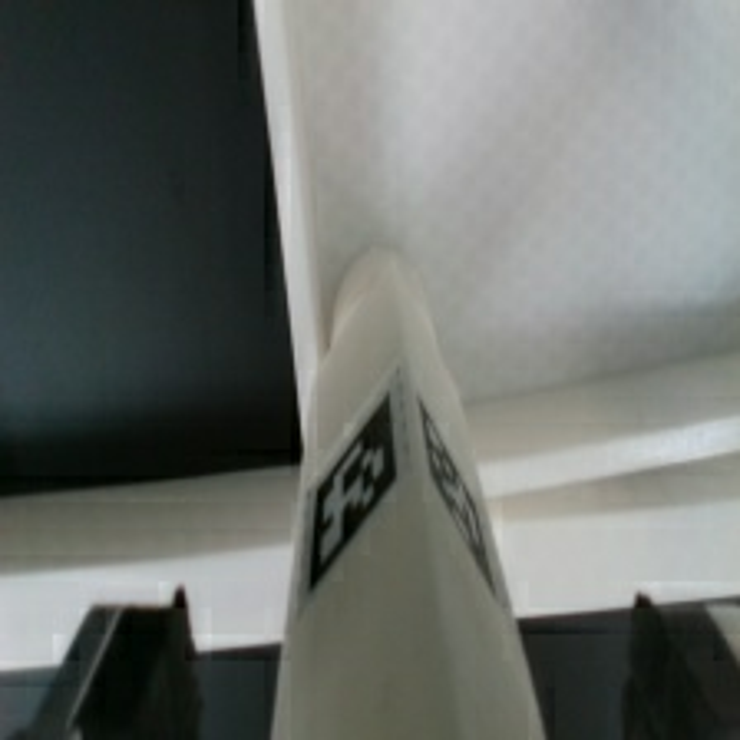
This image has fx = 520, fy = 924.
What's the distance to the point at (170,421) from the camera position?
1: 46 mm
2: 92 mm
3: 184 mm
3
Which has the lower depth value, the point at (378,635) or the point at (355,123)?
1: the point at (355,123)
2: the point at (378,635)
2
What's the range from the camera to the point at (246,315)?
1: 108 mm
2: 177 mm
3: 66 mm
2
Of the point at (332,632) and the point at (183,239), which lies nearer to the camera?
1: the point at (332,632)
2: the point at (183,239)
1
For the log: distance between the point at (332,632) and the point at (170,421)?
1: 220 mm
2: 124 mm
2
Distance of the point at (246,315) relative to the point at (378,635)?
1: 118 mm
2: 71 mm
1
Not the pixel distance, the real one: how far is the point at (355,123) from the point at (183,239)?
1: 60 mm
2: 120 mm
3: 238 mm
1
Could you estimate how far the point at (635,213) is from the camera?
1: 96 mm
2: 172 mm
2
